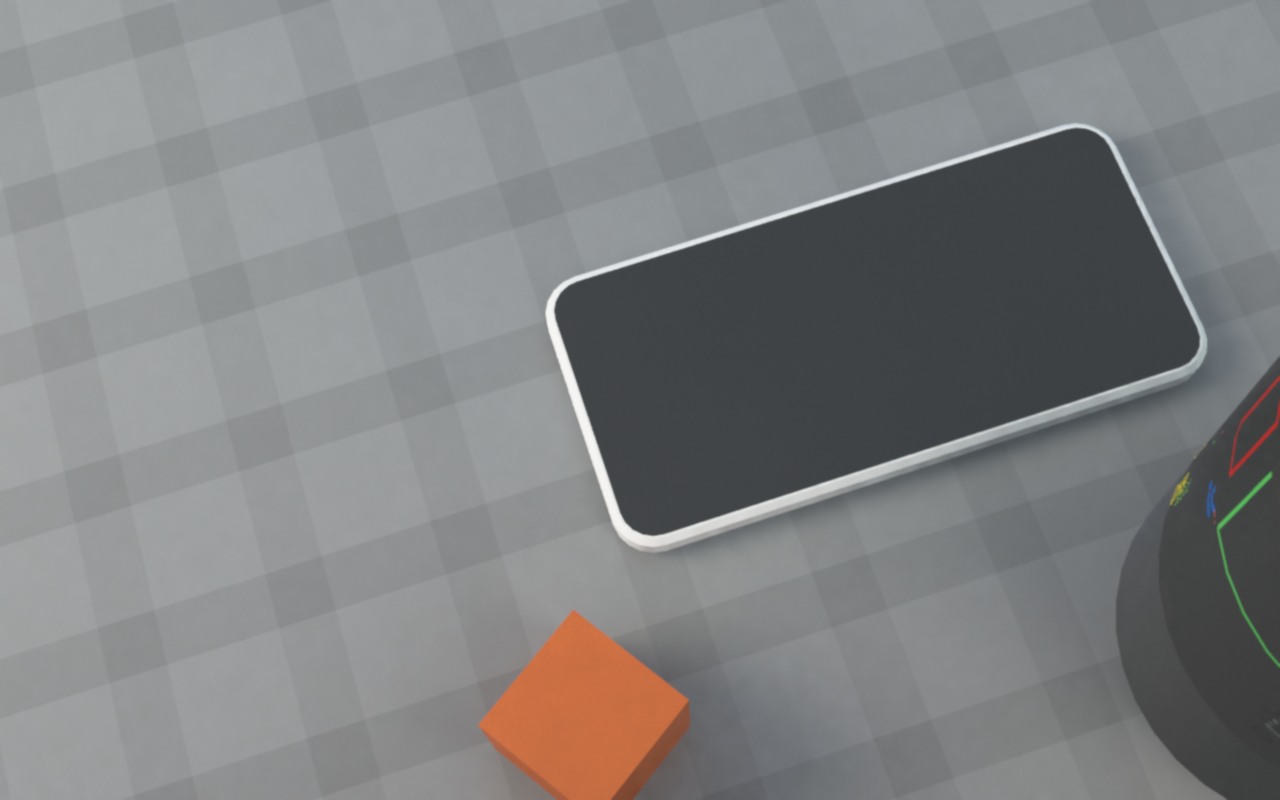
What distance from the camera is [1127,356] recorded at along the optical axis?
403 millimetres

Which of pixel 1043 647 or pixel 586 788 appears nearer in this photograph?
pixel 586 788

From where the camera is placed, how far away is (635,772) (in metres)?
0.355

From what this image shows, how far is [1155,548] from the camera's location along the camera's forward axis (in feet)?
1.177

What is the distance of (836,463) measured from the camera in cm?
39.6

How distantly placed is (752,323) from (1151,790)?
0.454 feet

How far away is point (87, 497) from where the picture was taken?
1.341 ft

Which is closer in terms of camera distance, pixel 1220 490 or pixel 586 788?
pixel 1220 490

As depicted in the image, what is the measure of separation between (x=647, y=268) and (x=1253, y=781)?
178 millimetres

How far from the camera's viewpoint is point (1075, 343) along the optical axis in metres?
0.404

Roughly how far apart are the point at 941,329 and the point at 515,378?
0.337ft

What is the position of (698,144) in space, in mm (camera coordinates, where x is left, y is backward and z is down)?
(-15, -436, -65)

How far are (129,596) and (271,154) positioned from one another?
0.389 ft

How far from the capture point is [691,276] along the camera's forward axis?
41.4 centimetres

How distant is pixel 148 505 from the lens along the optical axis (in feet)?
1.337

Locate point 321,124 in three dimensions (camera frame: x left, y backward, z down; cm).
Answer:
(8.2, -44.2, -7.1)

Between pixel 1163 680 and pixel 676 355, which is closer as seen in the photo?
pixel 1163 680
